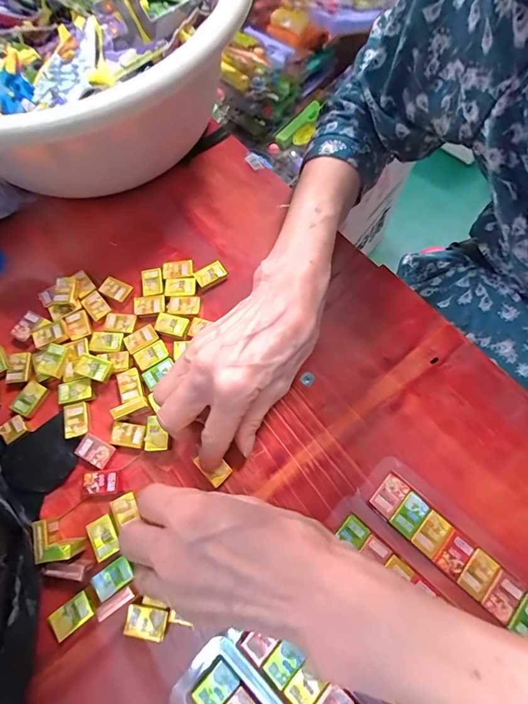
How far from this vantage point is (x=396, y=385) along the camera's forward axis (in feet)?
0.886

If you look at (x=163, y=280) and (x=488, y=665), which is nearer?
(x=488, y=665)

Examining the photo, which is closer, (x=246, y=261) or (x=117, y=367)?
(x=117, y=367)

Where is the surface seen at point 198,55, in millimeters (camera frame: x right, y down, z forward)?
(-43, -196, 233)

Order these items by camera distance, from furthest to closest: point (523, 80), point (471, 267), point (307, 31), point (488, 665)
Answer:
point (307, 31) > point (471, 267) > point (523, 80) > point (488, 665)

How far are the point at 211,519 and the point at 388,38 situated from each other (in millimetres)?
327

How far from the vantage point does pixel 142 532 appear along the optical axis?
191 mm

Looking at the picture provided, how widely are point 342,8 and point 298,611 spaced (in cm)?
70.2

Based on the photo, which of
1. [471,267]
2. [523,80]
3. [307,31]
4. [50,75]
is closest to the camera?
[523,80]

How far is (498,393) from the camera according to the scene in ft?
0.869

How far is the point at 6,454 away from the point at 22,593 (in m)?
0.094

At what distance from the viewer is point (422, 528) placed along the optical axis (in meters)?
0.231

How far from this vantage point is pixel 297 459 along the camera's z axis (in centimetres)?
25.5

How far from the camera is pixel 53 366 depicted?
0.883 feet

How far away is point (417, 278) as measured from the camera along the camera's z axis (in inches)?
14.11

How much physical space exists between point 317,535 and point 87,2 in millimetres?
512

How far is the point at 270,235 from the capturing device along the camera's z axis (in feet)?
1.055

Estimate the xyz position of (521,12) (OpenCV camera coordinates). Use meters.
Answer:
(0.120, -0.159, 0.165)

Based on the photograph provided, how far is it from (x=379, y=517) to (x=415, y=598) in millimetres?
83

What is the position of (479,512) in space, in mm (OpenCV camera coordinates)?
(145, 108, 238)

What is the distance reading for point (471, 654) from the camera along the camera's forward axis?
13.7 cm

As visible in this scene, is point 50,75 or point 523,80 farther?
point 50,75

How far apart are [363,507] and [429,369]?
0.380 feet
